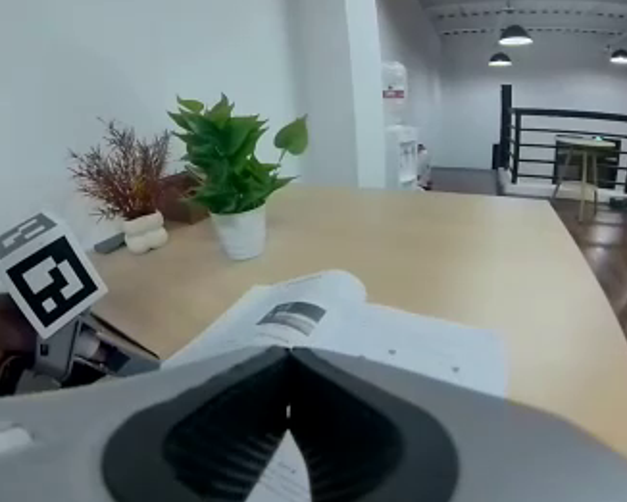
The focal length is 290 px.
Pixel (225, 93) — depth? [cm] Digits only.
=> 92.3
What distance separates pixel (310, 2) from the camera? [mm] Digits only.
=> 1113
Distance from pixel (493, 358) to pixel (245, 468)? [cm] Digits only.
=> 28.1
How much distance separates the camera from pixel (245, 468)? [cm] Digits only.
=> 8.3
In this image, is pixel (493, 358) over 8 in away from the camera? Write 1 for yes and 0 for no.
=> 1
